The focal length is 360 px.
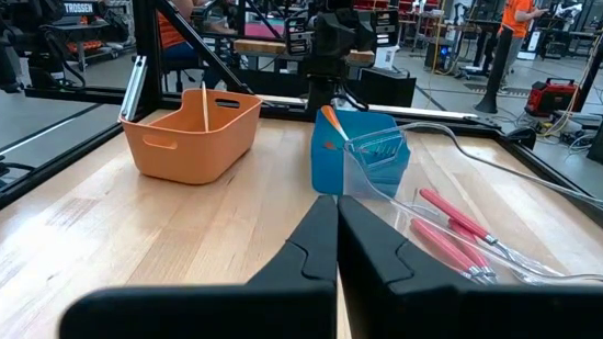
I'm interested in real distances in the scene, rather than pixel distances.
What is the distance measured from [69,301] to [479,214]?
1.476 feet

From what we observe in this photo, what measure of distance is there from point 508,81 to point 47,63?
4.946 m

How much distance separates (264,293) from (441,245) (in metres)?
0.373

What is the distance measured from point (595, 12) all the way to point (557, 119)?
1.614 m

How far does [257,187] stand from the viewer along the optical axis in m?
0.478

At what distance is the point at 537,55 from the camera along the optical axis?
479.4cm

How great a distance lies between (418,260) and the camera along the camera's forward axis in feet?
0.221

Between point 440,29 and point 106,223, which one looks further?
point 440,29

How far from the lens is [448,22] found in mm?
4480

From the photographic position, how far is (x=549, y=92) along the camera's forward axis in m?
3.818

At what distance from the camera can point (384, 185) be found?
1.487ft

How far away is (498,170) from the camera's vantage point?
1.939 ft

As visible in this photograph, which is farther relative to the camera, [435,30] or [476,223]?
[435,30]

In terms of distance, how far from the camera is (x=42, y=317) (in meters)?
0.266

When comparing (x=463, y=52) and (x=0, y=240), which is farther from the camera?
(x=463, y=52)

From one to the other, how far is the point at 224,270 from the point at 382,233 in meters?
0.275

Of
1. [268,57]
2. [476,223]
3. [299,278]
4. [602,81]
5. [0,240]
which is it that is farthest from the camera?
[602,81]

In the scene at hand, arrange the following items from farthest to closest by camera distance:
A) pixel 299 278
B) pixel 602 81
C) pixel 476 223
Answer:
pixel 602 81
pixel 476 223
pixel 299 278

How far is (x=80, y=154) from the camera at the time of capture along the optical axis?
527mm

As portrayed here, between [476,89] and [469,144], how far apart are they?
431.6 cm

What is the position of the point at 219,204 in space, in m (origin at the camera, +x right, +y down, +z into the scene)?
(-0.099, 0.042, 0.430)

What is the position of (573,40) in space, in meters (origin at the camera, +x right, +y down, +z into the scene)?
(3.544, -1.682, 4.588)

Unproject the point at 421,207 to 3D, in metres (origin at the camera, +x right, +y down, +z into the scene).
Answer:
(0.153, 0.049, 0.457)
